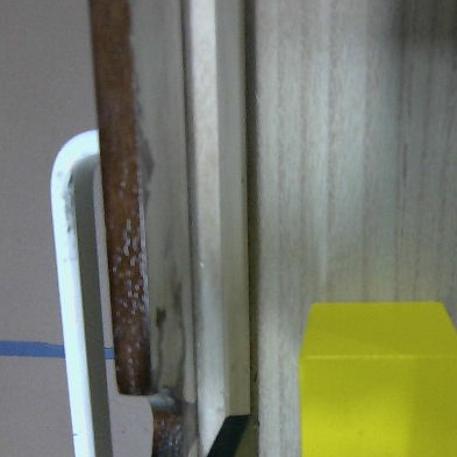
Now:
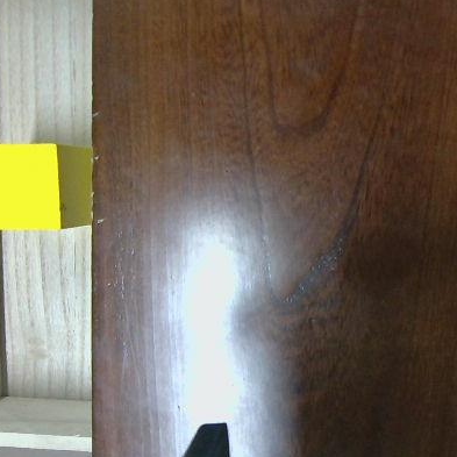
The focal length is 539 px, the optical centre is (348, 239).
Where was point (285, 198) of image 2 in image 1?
out of view
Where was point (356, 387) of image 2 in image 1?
out of view
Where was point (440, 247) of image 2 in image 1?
out of view
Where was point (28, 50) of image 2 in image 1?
[318, 125]
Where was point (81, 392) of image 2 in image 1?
out of view
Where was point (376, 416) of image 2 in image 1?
out of view
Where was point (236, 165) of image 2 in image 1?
out of view
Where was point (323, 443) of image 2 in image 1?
out of view
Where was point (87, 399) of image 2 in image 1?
out of view
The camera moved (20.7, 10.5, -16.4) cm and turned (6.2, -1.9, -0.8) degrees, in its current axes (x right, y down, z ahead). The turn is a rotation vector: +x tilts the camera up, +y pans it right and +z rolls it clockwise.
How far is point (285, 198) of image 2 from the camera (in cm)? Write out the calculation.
Same point in image 1: out of view, so can't triangulate
Estimated depth ≈ 27.5 cm
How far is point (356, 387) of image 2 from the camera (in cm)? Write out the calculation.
Same point in image 1: out of view, so can't triangulate
Estimated depth ≈ 28.5 cm
